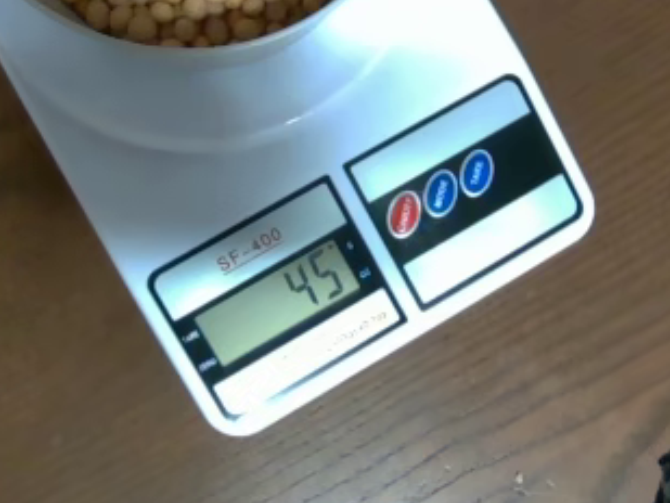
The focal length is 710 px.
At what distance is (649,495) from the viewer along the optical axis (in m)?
0.253

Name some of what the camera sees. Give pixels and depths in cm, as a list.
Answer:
- scale (495, 48): 24.0 cm

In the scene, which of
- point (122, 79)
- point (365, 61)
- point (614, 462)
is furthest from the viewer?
point (614, 462)

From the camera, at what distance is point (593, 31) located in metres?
0.268

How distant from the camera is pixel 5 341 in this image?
23.6cm

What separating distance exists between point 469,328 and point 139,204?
12.1cm

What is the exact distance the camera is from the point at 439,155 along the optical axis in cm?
23.7

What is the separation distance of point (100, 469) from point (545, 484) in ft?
0.509

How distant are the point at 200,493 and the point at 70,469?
4.4 centimetres

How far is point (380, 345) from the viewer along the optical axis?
0.234 meters

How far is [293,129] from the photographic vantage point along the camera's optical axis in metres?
0.228

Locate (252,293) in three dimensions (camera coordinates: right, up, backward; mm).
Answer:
(-27, -14, -227)

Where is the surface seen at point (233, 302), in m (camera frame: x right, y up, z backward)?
(-0.033, -0.016, -0.226)

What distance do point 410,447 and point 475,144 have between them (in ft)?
0.352

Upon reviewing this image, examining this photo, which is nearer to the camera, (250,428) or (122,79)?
(122,79)

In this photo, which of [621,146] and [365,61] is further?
[621,146]

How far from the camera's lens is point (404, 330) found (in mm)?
236

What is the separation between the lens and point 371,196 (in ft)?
0.764
